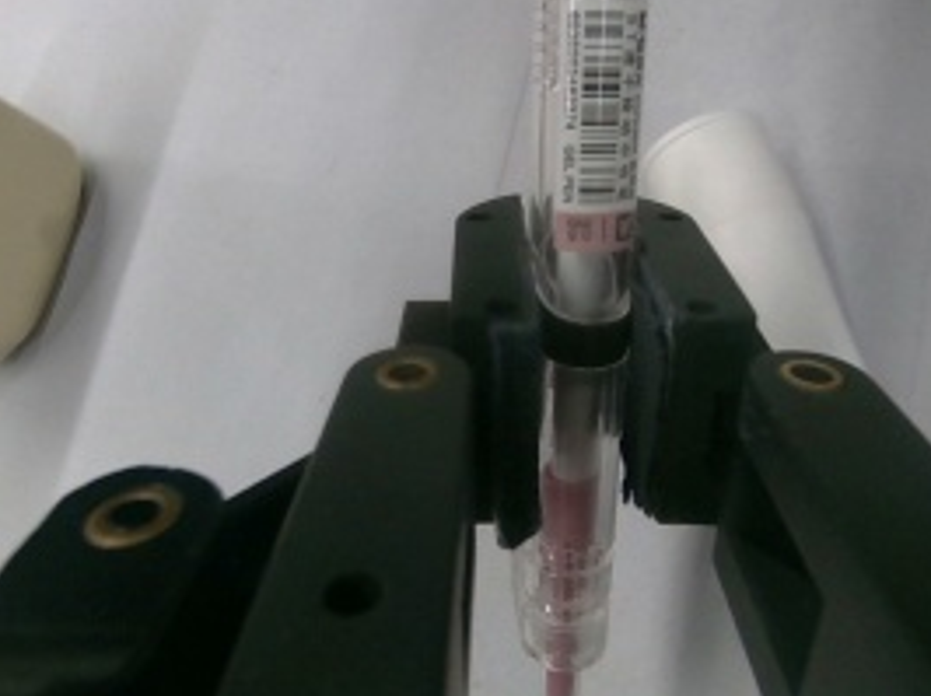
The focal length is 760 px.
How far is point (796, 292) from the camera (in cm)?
12.4
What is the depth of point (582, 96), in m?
0.09
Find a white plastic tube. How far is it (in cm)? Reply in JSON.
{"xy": [712, 173], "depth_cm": 13.3}
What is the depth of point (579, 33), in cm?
8.4
